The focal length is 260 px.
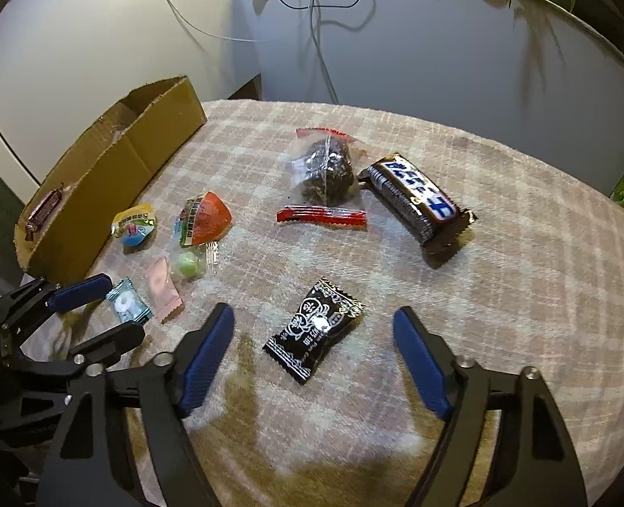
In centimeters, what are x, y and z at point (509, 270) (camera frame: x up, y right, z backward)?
(-1.2, 12.5, -12.8)

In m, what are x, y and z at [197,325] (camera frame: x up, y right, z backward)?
(-0.044, -0.069, -0.141)

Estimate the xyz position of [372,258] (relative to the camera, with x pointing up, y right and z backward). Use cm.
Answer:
(-0.3, 3.5, -14.8)

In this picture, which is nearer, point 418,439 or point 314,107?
point 418,439

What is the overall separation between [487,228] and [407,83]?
1.736 feet

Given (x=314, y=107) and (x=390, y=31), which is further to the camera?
(x=390, y=31)

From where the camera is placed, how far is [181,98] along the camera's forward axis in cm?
20.9

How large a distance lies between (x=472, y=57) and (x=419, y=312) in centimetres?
57.9

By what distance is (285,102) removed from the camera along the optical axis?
0.249m

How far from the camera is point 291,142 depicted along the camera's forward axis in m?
0.210

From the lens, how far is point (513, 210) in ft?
0.479

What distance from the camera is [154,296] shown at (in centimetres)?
15.1

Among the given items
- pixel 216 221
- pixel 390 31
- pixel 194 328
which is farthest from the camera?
pixel 390 31

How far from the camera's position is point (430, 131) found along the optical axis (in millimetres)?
196

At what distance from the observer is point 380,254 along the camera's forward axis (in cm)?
14.8

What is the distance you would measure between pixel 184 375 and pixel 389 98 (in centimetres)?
68.2

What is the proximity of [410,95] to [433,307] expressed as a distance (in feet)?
1.937

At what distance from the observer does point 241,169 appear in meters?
0.202

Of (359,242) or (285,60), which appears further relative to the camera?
(285,60)

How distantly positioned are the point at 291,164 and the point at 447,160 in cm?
12.7

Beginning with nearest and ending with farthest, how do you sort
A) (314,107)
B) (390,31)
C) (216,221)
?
(216,221)
(314,107)
(390,31)

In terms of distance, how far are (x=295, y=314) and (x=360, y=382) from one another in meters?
0.049

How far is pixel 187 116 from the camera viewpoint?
22.8 centimetres
